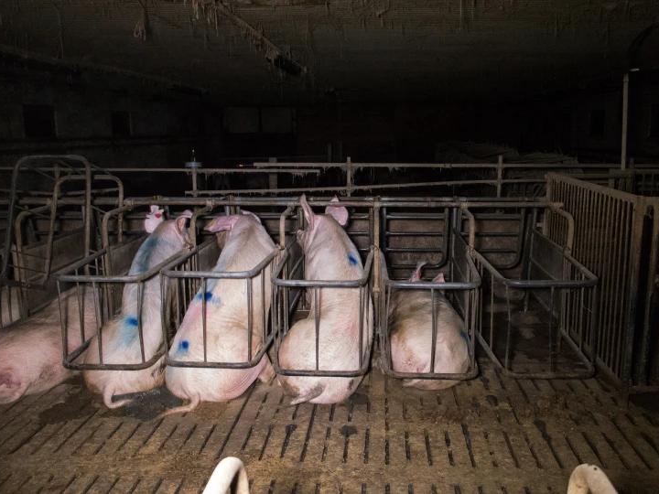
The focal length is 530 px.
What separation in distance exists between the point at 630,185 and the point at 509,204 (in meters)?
1.67

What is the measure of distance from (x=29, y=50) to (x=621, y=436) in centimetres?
834

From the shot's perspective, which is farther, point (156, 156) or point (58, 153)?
point (156, 156)

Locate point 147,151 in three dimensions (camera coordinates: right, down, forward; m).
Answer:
(-4.69, -2.47, 13.55)

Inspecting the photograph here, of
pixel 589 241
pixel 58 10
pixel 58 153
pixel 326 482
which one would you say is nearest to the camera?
pixel 326 482

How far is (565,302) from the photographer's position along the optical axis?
14.3 ft

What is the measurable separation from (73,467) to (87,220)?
7.34 feet

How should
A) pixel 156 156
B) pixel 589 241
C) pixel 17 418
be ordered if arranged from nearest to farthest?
pixel 17 418 < pixel 589 241 < pixel 156 156

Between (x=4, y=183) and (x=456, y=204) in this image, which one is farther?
(x=4, y=183)

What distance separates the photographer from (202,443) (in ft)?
10.4

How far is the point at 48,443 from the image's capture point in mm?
3184

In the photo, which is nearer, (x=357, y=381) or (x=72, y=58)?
(x=357, y=381)

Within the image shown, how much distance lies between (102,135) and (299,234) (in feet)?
27.3

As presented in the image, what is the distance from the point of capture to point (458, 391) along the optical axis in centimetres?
379

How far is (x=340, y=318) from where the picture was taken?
356cm

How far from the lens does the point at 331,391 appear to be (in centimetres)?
348

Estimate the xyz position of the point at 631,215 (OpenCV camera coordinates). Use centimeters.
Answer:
(205, -21, 362)

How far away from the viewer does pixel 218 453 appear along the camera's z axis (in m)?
3.08

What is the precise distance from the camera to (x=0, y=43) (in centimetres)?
695

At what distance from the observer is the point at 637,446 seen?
310cm

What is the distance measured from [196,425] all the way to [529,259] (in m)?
3.70

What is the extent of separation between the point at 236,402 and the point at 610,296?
2765 millimetres

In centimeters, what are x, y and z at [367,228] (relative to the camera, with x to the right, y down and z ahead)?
(43, -21, 603)
